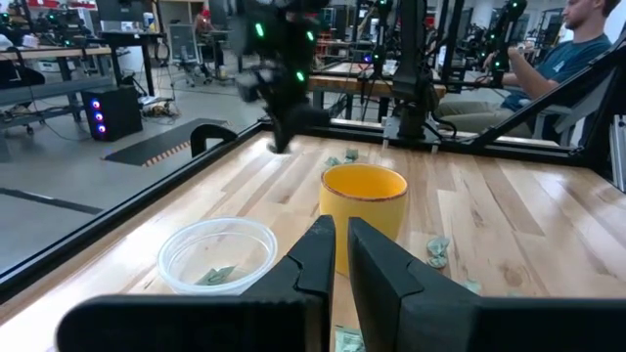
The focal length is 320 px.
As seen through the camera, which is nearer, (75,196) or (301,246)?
(301,246)

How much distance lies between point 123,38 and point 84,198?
192.9 centimetres

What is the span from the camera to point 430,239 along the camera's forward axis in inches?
15.87

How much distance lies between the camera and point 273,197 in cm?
49.3

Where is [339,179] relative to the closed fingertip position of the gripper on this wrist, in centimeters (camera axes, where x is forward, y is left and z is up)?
(22.6, -1.6, 1.8)

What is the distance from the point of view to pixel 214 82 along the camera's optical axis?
489.9 cm

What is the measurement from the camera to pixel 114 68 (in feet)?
10.858

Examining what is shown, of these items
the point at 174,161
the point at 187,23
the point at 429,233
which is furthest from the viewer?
the point at 187,23

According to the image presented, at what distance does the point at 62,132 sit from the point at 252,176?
150.60 inches

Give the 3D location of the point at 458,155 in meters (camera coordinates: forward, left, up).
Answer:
(0.683, -0.309, 0.050)

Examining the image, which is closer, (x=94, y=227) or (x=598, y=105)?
(x=94, y=227)

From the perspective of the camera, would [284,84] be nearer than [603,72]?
Yes

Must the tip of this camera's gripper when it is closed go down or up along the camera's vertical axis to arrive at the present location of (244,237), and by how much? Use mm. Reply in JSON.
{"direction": "down", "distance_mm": 47}

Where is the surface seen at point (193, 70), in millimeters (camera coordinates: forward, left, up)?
(4486, 1741, 1537)

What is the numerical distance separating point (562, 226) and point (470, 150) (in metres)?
0.282

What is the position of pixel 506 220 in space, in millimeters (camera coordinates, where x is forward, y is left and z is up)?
(451, -273, -60)

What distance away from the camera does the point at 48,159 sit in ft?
8.728

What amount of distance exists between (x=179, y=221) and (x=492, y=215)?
442mm

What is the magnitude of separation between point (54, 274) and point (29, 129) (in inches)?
160.76

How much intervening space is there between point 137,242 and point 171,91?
450.5 centimetres

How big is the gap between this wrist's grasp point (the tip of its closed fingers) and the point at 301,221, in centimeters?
32.5

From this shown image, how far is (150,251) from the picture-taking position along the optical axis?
361 mm

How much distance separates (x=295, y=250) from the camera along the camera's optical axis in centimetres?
7.8

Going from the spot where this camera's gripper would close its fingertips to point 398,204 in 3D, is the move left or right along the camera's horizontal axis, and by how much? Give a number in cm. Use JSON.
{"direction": "right", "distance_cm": 6.7}

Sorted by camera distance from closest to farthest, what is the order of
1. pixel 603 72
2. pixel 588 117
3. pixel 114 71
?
pixel 603 72
pixel 588 117
pixel 114 71

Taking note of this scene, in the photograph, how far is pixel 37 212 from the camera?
6.385 ft

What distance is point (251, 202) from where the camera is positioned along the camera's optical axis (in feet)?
1.546
